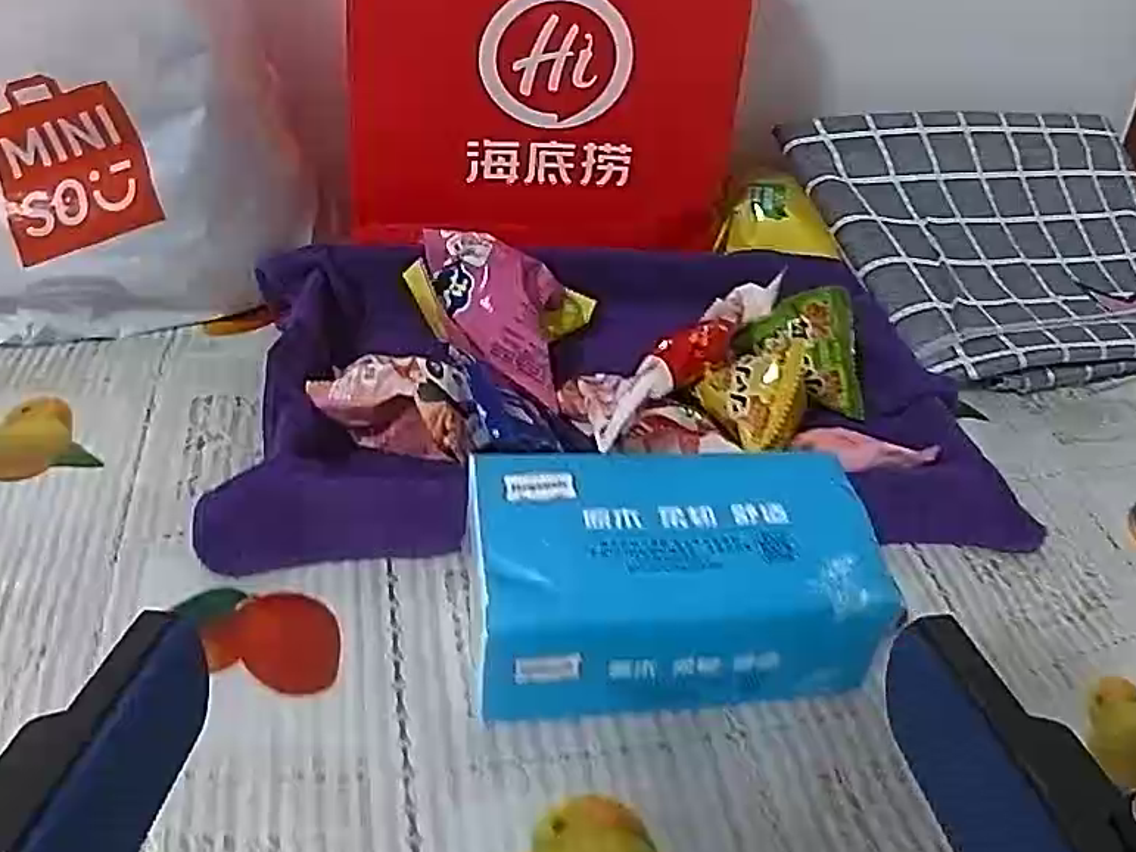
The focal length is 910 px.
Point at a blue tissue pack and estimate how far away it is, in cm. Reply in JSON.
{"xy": [632, 584], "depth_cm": 30.4}
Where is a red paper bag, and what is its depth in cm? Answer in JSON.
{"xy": [550, 5], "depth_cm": 45.6}
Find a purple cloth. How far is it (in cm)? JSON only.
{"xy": [321, 497], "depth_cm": 36.0}
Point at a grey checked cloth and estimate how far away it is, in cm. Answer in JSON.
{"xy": [1008, 238], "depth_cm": 59.6}
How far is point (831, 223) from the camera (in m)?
0.570
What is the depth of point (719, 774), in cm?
30.5
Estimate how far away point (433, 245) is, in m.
0.472
